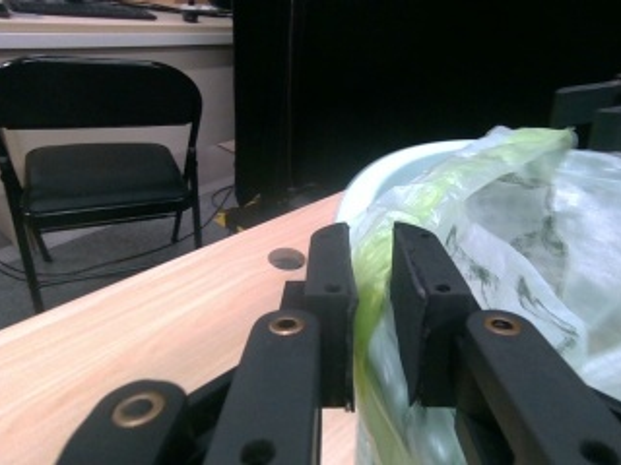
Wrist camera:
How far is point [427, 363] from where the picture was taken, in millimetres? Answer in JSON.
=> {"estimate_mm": 79}
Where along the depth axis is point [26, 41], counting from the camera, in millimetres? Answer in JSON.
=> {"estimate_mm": 1208}
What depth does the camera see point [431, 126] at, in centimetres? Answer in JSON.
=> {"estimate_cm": 135.6}
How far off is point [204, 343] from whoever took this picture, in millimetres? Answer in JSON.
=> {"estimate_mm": 425}
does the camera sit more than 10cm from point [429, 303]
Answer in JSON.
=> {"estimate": false}
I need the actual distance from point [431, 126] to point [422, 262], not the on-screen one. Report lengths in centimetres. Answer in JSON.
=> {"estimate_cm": 136.9}
